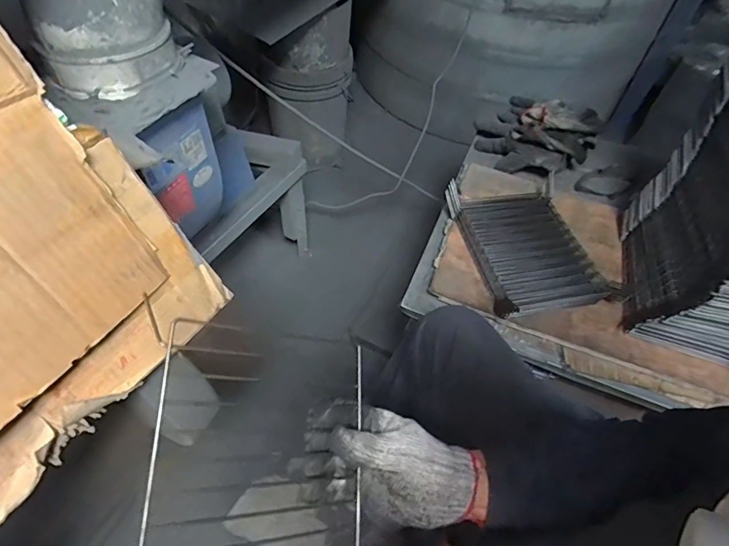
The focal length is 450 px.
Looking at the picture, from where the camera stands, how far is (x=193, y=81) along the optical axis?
62.7 centimetres

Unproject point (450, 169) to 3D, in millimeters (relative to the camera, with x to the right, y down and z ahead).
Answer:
(355, -429, 1877)

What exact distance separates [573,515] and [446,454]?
0.128m

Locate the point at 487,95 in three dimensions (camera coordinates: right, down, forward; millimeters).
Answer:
(447, -647, 1646)

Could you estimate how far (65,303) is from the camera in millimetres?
343

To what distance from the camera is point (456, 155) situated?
183.4cm

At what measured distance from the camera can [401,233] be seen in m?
1.378

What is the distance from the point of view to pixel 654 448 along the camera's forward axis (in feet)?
1.327

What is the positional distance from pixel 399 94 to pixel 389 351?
44.85 inches

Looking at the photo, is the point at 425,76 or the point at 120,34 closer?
the point at 120,34

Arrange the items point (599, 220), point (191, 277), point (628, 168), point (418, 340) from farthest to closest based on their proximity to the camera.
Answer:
point (628, 168) → point (599, 220) → point (418, 340) → point (191, 277)

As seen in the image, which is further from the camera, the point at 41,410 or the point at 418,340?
the point at 418,340

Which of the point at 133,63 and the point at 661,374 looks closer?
the point at 133,63

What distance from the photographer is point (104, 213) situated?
0.371m

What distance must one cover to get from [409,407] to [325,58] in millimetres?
1104

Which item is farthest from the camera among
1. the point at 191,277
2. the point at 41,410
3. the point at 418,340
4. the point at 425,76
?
the point at 425,76

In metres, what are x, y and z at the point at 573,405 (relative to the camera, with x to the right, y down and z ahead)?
(0.293, 0.185, 0.632)

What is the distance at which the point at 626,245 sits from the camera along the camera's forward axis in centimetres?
87.6

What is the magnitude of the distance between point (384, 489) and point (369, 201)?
3.610 ft

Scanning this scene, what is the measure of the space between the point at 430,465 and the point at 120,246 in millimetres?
328

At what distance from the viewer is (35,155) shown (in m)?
0.334

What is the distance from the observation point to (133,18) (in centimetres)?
53.6

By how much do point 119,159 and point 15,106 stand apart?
0.260 ft
